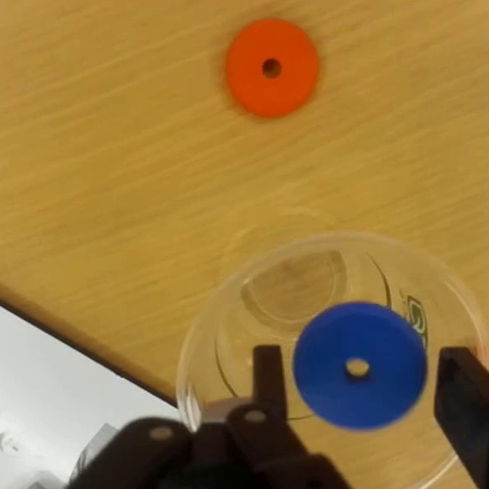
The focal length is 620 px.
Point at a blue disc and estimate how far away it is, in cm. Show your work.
Location: (359, 393)
Opposite edges: (293, 366), (426, 366)
Size in the image = 426 − 293 = 133 px
True size ≈ 3.4 cm
Depth = focal length × true size ÷ size in the image = 620 × 3.4 ÷ 133 = 15.8 cm
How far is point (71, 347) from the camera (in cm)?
28.8
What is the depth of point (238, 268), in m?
0.282
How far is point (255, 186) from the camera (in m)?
0.270
